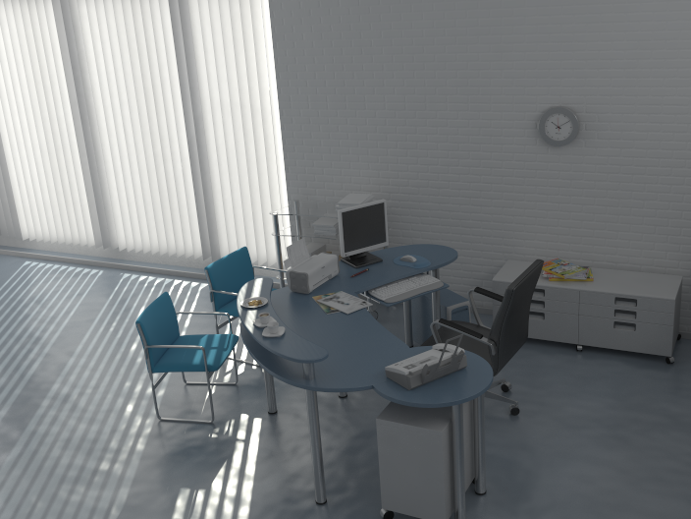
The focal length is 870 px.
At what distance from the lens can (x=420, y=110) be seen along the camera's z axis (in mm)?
6581

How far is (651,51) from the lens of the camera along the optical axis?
5738mm

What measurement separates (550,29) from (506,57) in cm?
35

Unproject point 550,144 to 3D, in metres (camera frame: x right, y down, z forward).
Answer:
(1.44, -0.81, 6.18)

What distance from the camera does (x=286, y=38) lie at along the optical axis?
6870 mm

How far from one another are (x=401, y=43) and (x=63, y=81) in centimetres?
351

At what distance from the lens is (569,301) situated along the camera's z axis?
608cm

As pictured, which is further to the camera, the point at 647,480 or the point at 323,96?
the point at 323,96

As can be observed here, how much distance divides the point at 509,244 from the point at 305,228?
5.38 ft

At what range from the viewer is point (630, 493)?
462 cm

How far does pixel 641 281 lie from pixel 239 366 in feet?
9.47

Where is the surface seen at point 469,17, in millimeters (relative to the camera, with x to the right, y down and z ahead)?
(875, -1707, 6178)

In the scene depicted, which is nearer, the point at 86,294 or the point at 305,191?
the point at 305,191

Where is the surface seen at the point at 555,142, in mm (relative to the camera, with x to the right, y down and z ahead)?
(1470, -824, 6161)

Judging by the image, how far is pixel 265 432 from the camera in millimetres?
5441

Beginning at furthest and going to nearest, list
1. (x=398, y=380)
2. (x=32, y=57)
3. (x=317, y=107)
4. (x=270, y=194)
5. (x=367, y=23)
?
(x=32, y=57) → (x=270, y=194) → (x=317, y=107) → (x=367, y=23) → (x=398, y=380)

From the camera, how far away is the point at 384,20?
646 centimetres

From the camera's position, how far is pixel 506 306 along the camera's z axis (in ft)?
16.3

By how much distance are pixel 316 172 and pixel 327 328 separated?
243cm

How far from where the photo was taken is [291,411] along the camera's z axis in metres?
5.66

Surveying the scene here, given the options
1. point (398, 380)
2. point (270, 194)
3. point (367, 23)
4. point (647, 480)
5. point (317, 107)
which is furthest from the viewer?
point (270, 194)

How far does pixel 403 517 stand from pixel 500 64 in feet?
10.8

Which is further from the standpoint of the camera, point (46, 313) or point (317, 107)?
point (46, 313)
